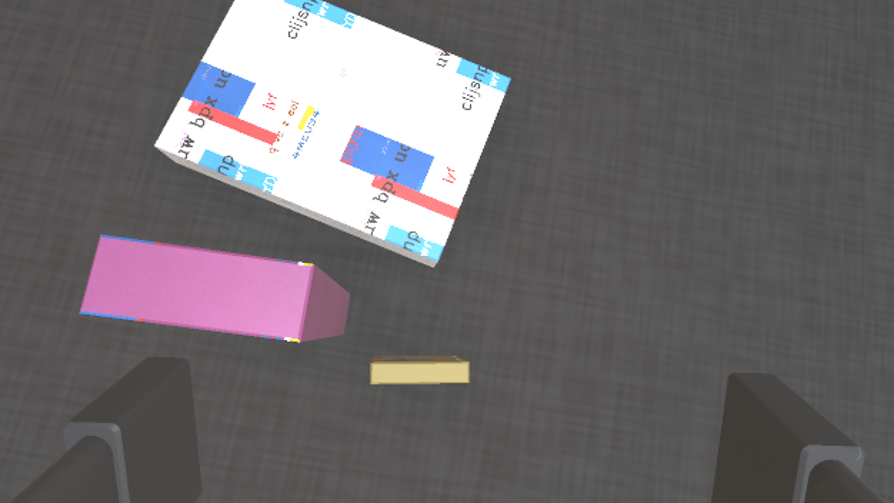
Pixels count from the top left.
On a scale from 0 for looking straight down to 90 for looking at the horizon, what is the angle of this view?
10 degrees.

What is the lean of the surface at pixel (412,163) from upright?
90 degrees.

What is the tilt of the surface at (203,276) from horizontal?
0 degrees.

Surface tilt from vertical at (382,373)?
90 degrees.

